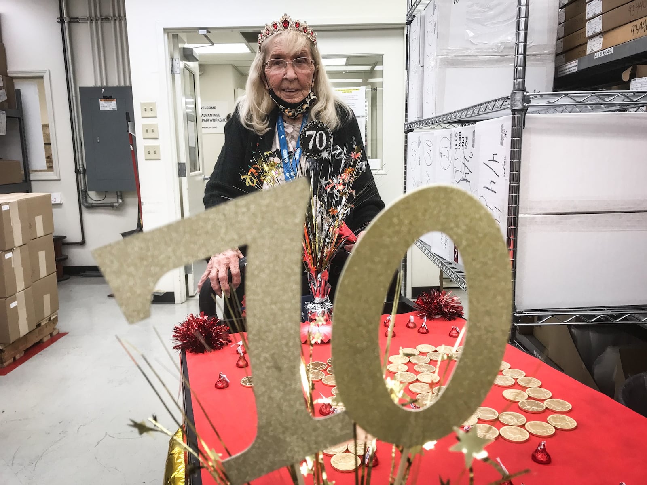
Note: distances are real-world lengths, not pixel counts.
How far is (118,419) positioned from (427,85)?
2.06 m

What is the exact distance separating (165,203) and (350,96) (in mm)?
1667

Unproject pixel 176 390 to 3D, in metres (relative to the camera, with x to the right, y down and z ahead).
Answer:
(-0.76, 0.77, 2.41)

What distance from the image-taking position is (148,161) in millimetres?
3635

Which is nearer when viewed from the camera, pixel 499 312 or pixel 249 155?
pixel 499 312

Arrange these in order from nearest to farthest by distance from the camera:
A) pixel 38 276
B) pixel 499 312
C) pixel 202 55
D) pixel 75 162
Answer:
pixel 499 312 → pixel 38 276 → pixel 75 162 → pixel 202 55

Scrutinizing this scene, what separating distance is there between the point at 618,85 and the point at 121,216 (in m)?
4.49

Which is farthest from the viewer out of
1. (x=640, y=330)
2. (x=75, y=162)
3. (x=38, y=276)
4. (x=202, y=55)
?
(x=202, y=55)

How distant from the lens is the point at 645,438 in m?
0.80

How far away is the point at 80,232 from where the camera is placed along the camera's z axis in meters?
4.86

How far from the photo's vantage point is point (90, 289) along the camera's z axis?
14.6 ft

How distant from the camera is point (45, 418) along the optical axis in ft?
7.28

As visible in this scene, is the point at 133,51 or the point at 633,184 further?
the point at 133,51

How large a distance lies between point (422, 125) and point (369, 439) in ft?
5.07

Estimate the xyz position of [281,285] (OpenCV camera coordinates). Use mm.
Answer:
(-43, 43, 467)

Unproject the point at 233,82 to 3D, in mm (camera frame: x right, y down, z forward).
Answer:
(-1385, -2450, 7094)

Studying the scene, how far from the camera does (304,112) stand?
179 cm

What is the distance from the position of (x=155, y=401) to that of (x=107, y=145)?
298 cm

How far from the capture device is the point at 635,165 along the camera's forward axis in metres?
1.28

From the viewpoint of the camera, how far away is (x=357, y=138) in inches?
73.9

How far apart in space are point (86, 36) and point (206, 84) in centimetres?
256

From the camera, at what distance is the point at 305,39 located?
174cm

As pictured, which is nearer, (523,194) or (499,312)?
(499,312)
